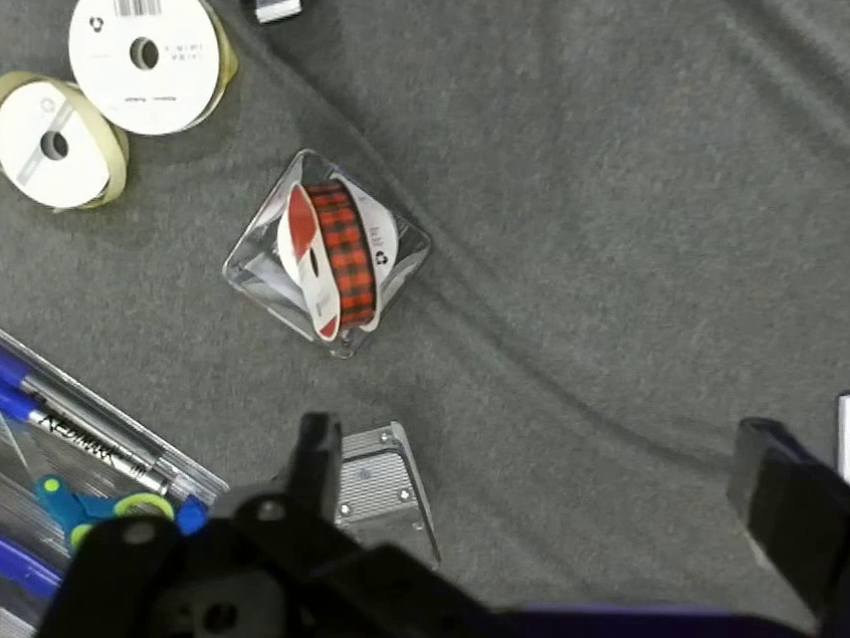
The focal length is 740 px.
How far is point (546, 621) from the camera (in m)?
0.096
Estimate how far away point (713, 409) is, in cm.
54.8
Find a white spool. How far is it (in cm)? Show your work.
Location: (145, 39)
Edges: (72, 66), (220, 66)
Size in the image = 220 − 72 = 148 px
Actual size ≈ 10.0 cm
Depth = focal length × actual size / size in the image = 740 × 10.0 / 148 = 50.0 cm
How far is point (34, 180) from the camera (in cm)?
51.0
